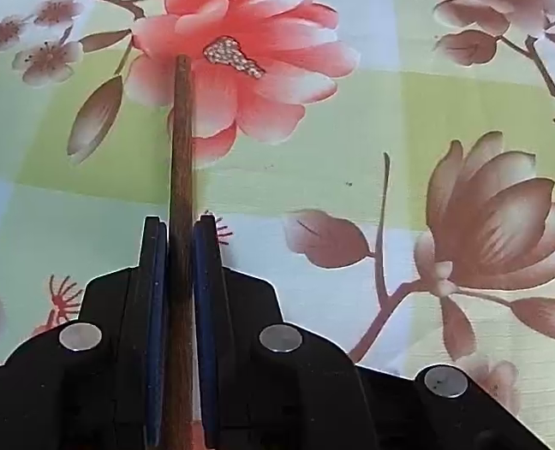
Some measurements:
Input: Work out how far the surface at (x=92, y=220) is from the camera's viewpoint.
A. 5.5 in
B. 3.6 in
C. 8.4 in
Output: A
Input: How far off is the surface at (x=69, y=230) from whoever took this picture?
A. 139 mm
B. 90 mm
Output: A
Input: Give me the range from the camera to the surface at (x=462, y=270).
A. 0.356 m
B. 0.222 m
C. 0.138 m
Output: C
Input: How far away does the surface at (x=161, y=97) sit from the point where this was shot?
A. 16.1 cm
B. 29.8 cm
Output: A
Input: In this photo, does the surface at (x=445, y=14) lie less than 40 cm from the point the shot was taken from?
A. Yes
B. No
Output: A
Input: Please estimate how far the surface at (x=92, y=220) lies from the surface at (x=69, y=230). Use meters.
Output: 0.007 m
